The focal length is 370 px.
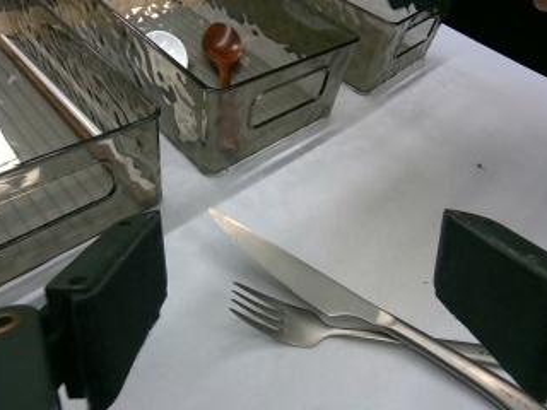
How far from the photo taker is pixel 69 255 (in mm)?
217

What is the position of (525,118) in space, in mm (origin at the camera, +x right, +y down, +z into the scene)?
(283, -97, 414)

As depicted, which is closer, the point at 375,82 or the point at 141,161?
the point at 141,161

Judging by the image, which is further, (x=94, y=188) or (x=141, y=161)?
(x=94, y=188)

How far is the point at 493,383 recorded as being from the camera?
0.687 feet

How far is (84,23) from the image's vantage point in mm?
303

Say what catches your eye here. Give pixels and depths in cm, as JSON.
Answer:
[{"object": "steel knife", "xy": [311, 284], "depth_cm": 23.6}, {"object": "fork", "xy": [286, 323], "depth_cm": 21.6}]

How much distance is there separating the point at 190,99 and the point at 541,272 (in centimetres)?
21.4

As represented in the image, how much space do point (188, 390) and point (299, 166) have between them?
18.2cm

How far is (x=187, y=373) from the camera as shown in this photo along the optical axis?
0.627 feet

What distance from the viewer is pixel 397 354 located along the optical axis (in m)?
0.217

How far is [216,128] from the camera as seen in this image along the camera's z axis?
0.794ft

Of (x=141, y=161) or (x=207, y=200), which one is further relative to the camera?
(x=207, y=200)

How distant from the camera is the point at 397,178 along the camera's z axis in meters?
0.314

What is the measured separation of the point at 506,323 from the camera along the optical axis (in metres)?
0.076

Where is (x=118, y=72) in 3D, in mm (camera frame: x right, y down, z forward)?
(-91, -78, 216)

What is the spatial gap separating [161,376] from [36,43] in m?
0.288

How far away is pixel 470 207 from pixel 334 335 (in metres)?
0.173
